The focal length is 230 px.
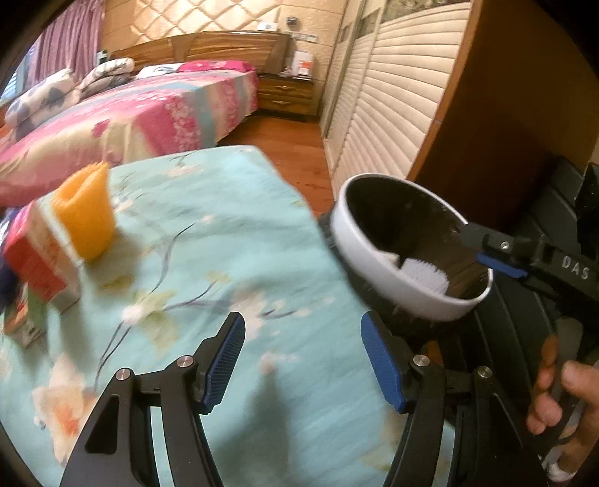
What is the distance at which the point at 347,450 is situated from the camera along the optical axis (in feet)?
0.35

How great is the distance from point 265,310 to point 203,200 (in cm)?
14.3

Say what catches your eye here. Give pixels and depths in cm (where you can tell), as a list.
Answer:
- white-rimmed trash bin (374, 259): 17.1 cm
- orange foam net (84, 217)
- turquoise flowered cloth (209, 269): 19.2 cm
- slatted wardrobe (389, 101): 53.8 cm
- red carton (33, 259)

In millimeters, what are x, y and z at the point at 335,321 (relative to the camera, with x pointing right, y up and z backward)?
(26, -50, -174)

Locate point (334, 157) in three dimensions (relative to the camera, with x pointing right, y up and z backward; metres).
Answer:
(0.165, 0.499, -1.121)

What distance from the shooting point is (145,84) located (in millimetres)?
758

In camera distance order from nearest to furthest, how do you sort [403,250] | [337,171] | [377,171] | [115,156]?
1. [403,250]
2. [115,156]
3. [377,171]
4. [337,171]

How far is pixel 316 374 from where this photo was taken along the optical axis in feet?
0.47

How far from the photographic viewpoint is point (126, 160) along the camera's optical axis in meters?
0.45

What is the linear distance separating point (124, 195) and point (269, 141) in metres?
1.25

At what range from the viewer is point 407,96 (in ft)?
1.44

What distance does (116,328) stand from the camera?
134 mm

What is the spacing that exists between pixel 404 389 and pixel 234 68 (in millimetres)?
1791

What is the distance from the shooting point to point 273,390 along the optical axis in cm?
13.2

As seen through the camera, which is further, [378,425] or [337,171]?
[337,171]

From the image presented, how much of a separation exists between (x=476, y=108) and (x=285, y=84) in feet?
5.25

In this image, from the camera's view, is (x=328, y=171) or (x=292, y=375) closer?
(x=292, y=375)

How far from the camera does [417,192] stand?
0.28 metres
